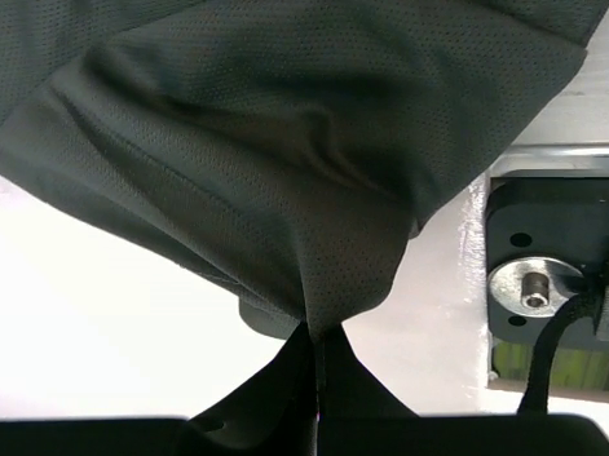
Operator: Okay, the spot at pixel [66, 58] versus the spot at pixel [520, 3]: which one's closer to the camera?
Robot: spot at pixel [520, 3]
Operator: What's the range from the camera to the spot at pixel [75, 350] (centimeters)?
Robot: 32.6
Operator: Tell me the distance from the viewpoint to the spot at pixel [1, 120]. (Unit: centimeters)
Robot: 17.5
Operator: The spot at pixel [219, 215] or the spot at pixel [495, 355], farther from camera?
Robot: spot at pixel [495, 355]
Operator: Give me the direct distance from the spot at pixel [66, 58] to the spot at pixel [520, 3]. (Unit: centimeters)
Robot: 12.2
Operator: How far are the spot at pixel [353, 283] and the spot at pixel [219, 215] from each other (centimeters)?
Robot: 4.6
